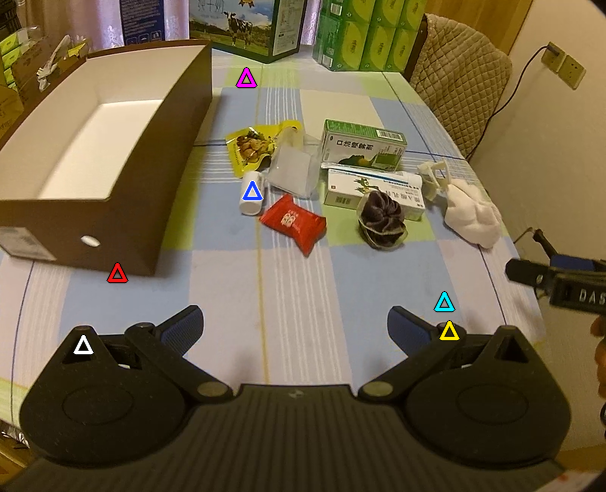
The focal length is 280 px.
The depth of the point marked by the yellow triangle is 0.088 m.
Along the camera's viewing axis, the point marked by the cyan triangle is 0.291 m out.
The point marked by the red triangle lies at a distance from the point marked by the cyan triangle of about 0.355 m.
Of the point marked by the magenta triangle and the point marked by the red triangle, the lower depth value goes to the point marked by the red triangle.
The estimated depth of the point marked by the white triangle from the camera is 0.069 m.
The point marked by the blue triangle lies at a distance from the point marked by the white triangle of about 0.251 m.
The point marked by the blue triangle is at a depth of 0.303 m.
